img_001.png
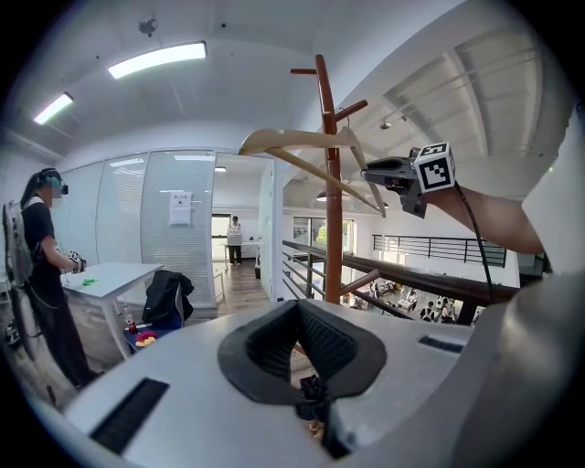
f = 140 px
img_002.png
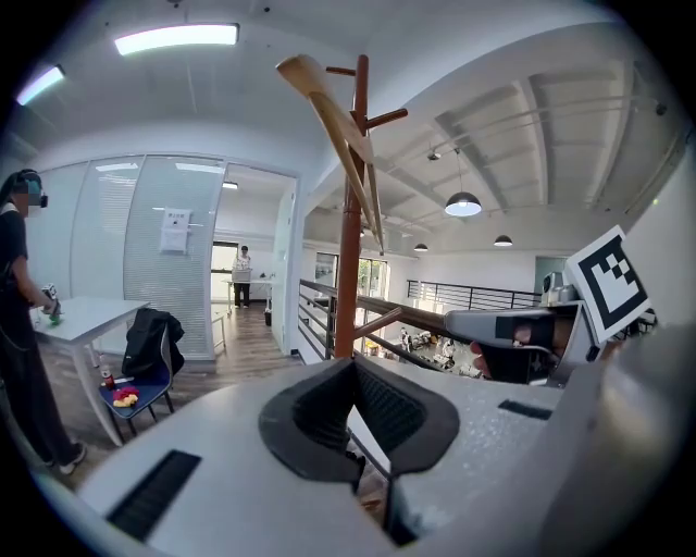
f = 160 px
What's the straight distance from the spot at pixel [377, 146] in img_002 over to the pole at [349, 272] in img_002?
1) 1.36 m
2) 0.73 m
1)
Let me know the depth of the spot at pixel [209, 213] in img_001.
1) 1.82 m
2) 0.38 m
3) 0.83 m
1)
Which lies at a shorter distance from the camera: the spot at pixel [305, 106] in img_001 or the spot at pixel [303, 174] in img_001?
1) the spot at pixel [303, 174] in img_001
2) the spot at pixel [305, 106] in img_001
2)
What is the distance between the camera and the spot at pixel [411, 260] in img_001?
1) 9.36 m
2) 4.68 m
2)
